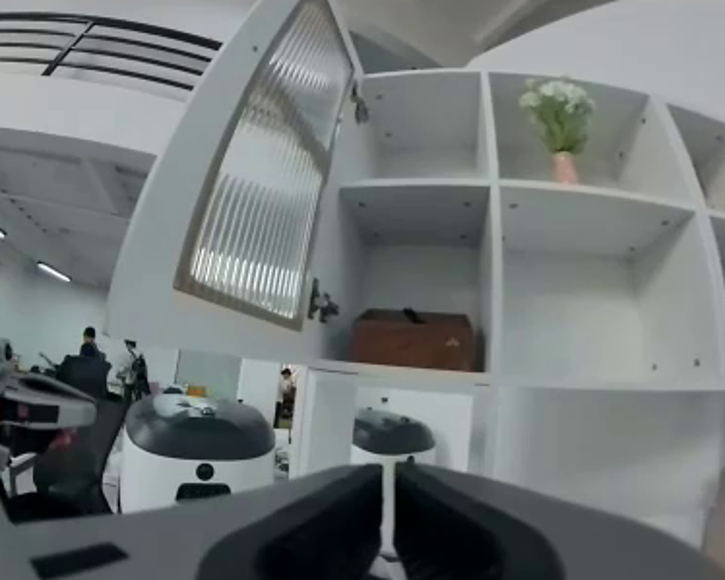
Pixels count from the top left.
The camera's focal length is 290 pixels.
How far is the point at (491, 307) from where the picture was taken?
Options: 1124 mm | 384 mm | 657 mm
384 mm
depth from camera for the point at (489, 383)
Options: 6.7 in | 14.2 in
14.2 in
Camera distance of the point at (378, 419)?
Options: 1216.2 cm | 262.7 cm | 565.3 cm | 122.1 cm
122.1 cm
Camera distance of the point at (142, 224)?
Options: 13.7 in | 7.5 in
7.5 in
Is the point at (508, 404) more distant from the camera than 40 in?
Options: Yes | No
No
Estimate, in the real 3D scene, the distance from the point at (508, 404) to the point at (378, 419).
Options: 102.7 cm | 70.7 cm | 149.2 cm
70.7 cm
